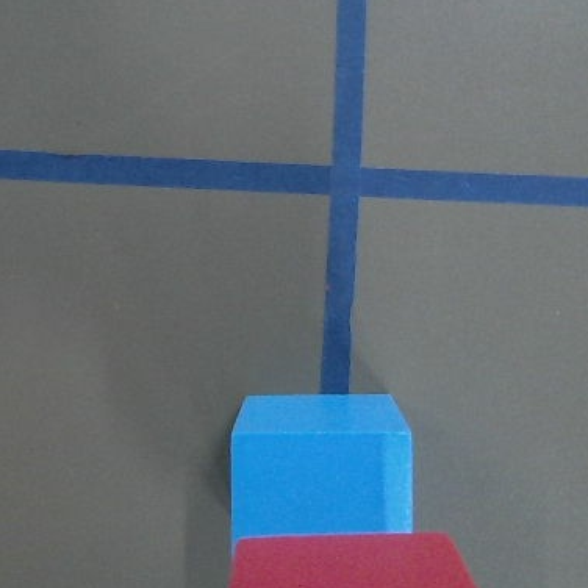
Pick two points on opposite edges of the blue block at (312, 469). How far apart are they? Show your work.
Physical size ~ 4.9 cm
Opposite edges: (232, 471), (411, 467)
Size in the image = sqrt((411 - 232)**2 + (471 - 467)**2) = 179 px
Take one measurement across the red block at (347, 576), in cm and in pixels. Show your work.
Physical size ~ 4.7 cm
Opposite edges: (232, 576), (469, 576)
Size in the image = 469 - 232 = 237 px
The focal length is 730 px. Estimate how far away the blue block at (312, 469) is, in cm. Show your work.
Distance from the camera = focal length * physical size / size in the image = 730 * 4.9 / 179 = 20.0 cm
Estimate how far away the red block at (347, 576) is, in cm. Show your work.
Distance from the camera = focal length * physical size / size in the image = 730 * 4.7 / 237 = 14.5 cm
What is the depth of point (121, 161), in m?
0.249
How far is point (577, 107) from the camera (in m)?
0.247
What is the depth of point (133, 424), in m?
0.252
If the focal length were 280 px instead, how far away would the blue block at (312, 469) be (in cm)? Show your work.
Distance from the camera = focal length * physical size / size in the image = 280 * 4.9 / 179 = 7.7 cm
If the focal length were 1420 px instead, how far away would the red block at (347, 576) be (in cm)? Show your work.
Distance from the camera = focal length * physical size / size in the image = 1420 * 4.7 / 237 = 28.2 cm
